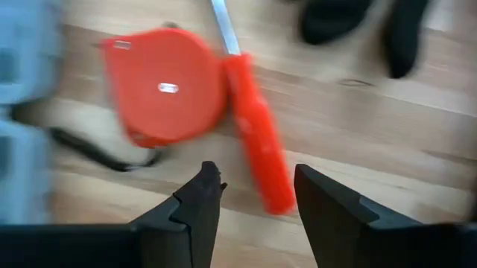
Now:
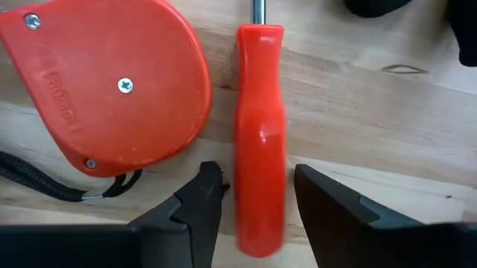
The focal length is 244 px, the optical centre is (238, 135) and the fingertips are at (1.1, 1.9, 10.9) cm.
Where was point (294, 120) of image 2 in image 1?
[278, 121]
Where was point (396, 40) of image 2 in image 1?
[345, 62]
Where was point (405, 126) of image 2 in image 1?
[359, 125]
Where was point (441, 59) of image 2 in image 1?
[382, 76]
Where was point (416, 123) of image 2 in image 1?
[369, 125]
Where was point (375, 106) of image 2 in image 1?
[334, 109]
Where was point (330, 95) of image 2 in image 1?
[301, 102]
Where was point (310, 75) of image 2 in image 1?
[284, 87]
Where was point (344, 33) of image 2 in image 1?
[305, 56]
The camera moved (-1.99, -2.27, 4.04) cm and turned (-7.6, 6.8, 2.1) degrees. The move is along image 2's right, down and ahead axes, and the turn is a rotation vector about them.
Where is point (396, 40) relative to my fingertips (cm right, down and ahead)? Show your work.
Same point in image 1: (345, 62)
Lens distortion: small
Corrected for the turn = (345, 62) rotated by (7.6, -6.8, -2.1) degrees = (313, 26)
Parallax in x = 313 - 396 = -83 px
Pixels from centre = 313 - 238 = 75 px
Depth = (focal length · move right - pixels from centre · move ahead) / parallax = (244 · (-1.99) - 75 · 4.04) / (-83) = (-485.56 - 303) / (-83) = -788.56 / (-83) = 9.5 cm
Right of the camera = (x - centre x) · depth / focal length = (396 - 238) · 9.5 / 244 = 6.2 cm
Down from the camera = (y - centre y) · depth / focal length = (40 - 135) · 9.5 / 244 = -3.7 cm
From the fingertips = (right, down, depth) - fingertips = (6.2, -3.7, 9.5) - (1.1, 1.9, 10.9) = (5.1, -5.6, -1.4) cm
Between the fingers? no
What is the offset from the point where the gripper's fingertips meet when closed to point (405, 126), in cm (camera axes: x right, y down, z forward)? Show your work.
Same point in image 1: (359, 125)
Lens distortion: small
Corrected for the turn = (359, 125) rotated by (7.6, -6.8, -2.1) degrees = (325, 90)
Parallax in x = 325 - 405 = -80 px
Pixels from centre = 325 - 238 = 87 px
Depth = (focal length · move right - pixels from centre · move ahead) / parallax = (244 · (-1.99) - 87 · 4.04) / (-80) = (-485.56 - 351.48) / (-80) = -837.04 / (-80) = 10.5 cm
Right of the camera = (x - centre x) · depth / focal length = (405 - 238) · 10.5 / 244 = 7.2 cm
Down from the camera = (y - centre y) · depth / focal length = (126 - 135) · 10.5 / 244 = -0.4 cm
From the fingertips = (right, down, depth) - fingertips = (7.2, -0.4, 10.5) - (1.1, 1.9, 10.9) = (6.1, -2.3, -0.4) cm
Between the fingers? no
